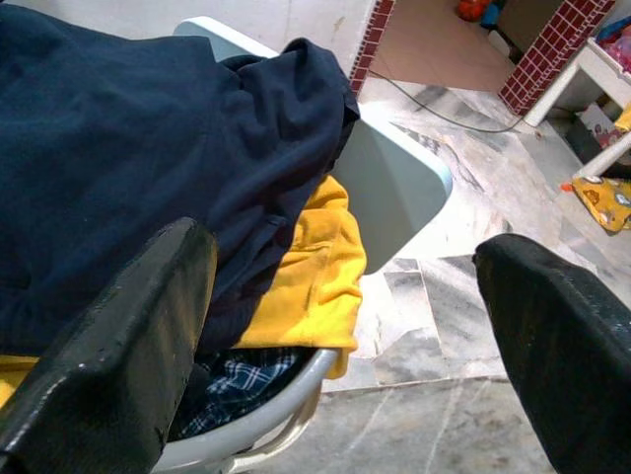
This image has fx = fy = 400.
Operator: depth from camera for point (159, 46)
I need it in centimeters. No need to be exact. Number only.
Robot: 30
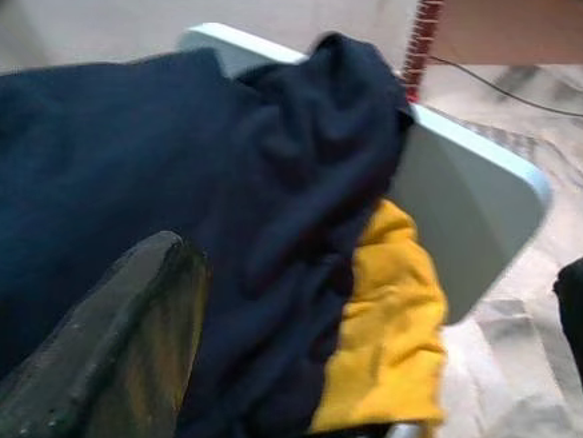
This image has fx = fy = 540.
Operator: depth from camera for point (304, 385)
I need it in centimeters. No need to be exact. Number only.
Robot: 31
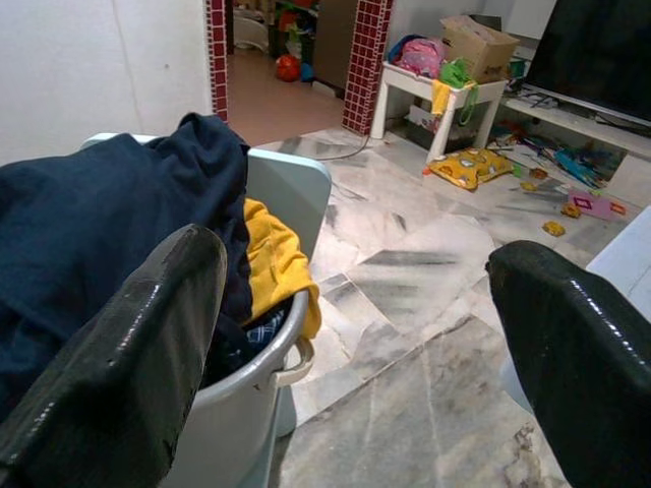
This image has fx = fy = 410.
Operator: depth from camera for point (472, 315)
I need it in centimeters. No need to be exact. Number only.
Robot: 127
